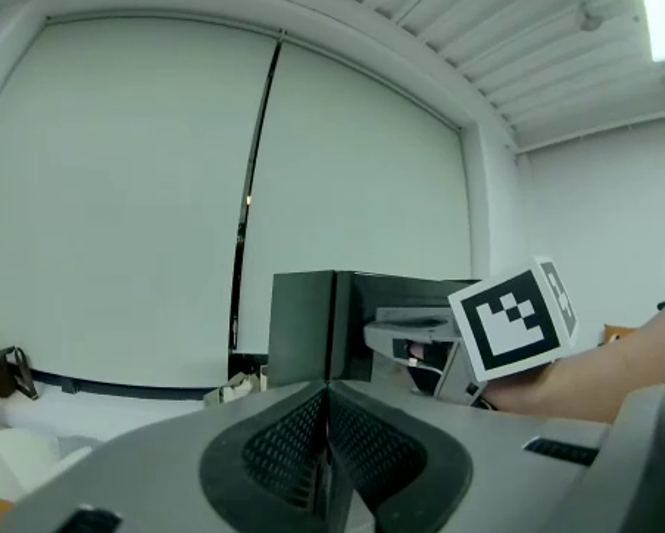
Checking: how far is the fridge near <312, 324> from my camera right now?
approximately 32 centimetres
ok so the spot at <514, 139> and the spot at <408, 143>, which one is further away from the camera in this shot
the spot at <514, 139>
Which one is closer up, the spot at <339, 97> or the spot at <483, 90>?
the spot at <339, 97>
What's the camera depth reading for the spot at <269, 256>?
approximately 103 centimetres
